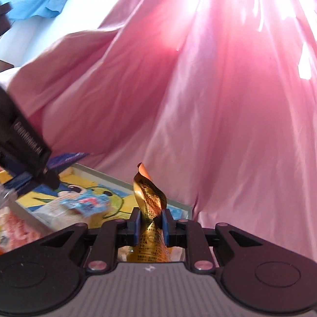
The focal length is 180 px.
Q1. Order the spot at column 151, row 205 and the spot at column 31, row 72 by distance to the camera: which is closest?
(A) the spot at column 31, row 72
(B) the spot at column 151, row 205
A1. (B) the spot at column 151, row 205

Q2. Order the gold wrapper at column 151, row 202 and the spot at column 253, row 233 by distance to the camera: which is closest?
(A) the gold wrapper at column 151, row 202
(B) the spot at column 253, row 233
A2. (A) the gold wrapper at column 151, row 202

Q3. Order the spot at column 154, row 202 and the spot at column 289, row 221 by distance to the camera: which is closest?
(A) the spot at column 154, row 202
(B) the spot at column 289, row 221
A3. (A) the spot at column 154, row 202

